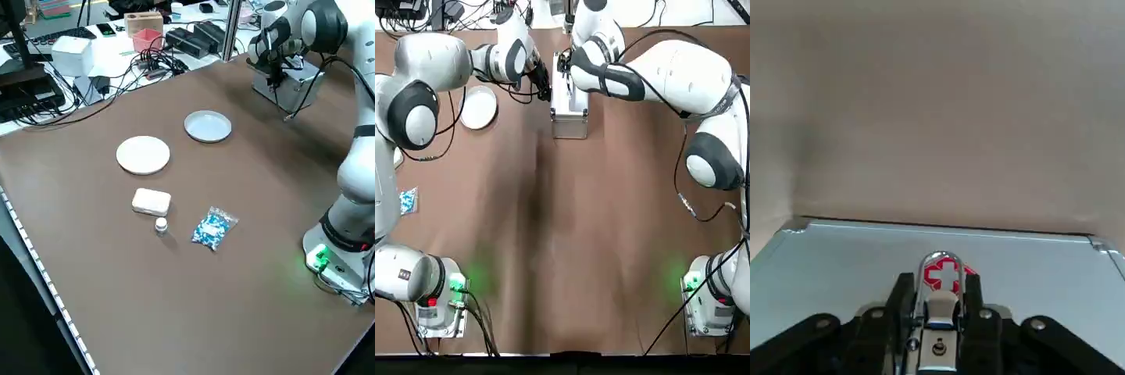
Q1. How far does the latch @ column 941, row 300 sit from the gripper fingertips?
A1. Around 0.6 centimetres

